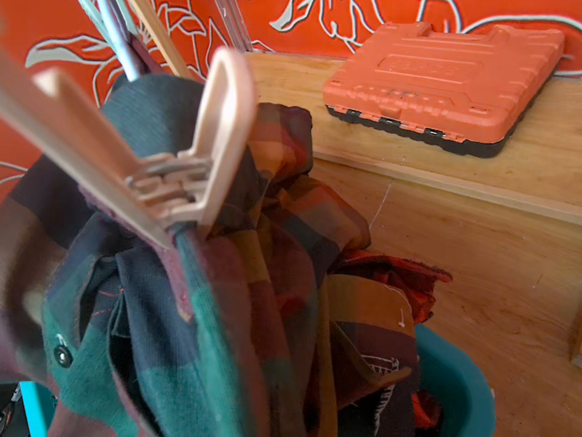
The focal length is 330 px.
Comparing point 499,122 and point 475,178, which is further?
point 475,178

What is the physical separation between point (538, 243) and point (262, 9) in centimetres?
70.2

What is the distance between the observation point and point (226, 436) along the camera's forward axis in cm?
6.1

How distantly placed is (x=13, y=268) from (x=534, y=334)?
1.285 feet

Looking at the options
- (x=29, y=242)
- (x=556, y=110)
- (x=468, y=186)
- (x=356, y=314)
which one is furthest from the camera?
(x=556, y=110)

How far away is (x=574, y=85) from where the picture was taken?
0.45m

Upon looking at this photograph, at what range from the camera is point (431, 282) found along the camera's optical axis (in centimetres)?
24.0

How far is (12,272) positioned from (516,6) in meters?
0.62

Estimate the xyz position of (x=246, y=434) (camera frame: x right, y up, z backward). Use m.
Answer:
(-0.009, -0.038, -0.062)

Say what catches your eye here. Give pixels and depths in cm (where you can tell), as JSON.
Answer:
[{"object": "pale pink clothespin", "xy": [217, 128]}, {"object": "red-and-black shirt", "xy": [386, 267], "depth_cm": 23.6}]

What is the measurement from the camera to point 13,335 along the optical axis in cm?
16.8

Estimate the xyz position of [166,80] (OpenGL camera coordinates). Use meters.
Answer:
(-0.037, 0.038, -0.096)

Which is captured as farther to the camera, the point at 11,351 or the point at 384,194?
the point at 384,194

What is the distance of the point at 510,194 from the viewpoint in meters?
0.38

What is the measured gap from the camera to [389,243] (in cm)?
40.3

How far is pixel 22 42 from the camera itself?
1.833ft

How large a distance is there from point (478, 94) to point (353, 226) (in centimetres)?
26.7

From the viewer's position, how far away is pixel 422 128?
0.45 meters
